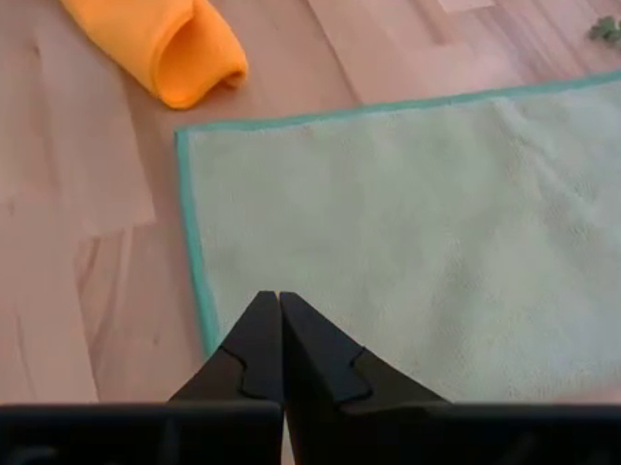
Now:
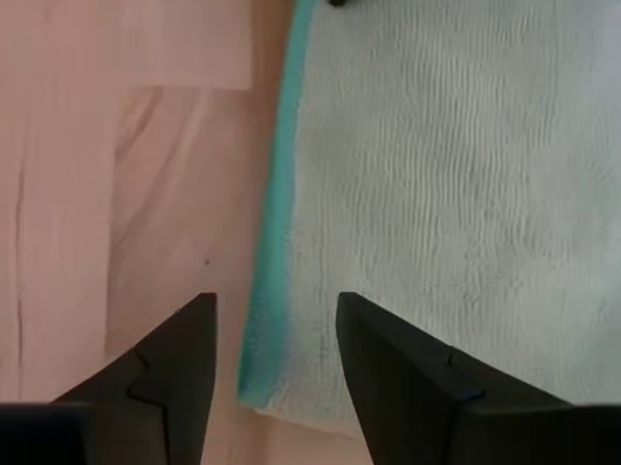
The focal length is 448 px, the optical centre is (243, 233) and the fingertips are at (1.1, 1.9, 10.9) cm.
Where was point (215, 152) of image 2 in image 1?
[145, 267]
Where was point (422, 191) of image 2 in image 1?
[297, 270]
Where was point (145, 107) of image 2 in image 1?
[91, 250]
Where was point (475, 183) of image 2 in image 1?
[328, 254]
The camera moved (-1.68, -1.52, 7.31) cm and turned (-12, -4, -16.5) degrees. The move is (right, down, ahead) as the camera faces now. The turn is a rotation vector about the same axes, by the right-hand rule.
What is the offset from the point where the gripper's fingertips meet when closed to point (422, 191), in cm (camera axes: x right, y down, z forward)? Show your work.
Same point in image 1: (297, 270)
Lens distortion: small
With the camera's turn undone = (297, 270) rotated by (12, 4, 16.5) degrees = (329, 196)
Shift in x = 329 - 422 = -93 px
Pixels from centre = 329 - 243 = 86 px
Depth = (focal length * move right - pixels from centre * move ahead) / shift = (448 * (-1.68) - 86 * 7.31) / (-93) = (-752.64 - 628.66) / (-93) = -1381.3 / (-93) = 14.9 cm
Right of the camera = (x - centre x) * depth / focal length = (422 - 243) * 14.9 / 448 = 6.0 cm
Down from the camera = (y - centre y) * depth / focal length = (191 - 233) * 14.9 / 448 = -1.4 cm
Offset = (right, down, depth) - fingertips = (6.0, -1.4, 14.9) - (1.1, 1.9, 10.9) = (4.9, -3.3, 4.0) cm
Is that point where the fingertips would close? no
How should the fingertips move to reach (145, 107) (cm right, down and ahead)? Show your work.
Same point in image 1: (91, 250)
Lens distortion: small, but there's too little parallax to triangulate reliably
Depth: about 15.0 cm
Right of the camera = (x - centre x) * depth / focal length = (145 - 243) * 15.0 / 448 = -3.3 cm
Down from the camera = (y - centre y) * depth / focal length = (107 - 233) * 15.0 / 448 = -4.2 cm
Offset = (right, down, depth) - fingertips = (-3.3, -4.2, 15.0) - (1.1, 1.9, 10.9) = (-4.4, -6.1, 4.1) cm
Is that point where the fingertips would close? no
